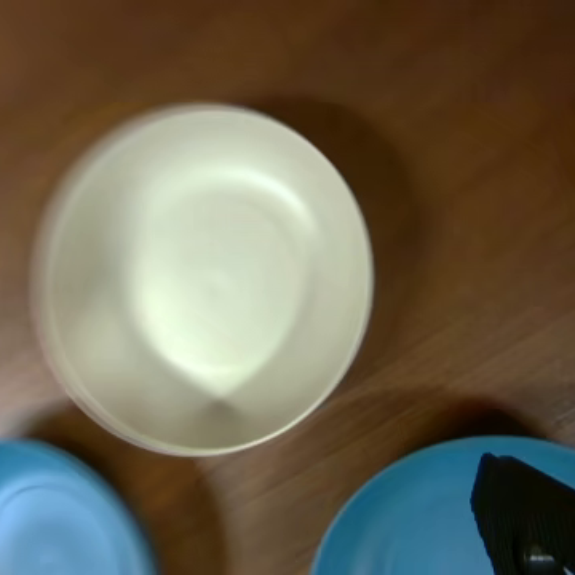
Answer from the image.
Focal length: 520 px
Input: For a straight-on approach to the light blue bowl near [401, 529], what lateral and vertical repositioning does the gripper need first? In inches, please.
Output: right by 3.7 inches, down by 7.3 inches
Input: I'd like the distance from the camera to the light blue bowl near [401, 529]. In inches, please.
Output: 11.9 inches
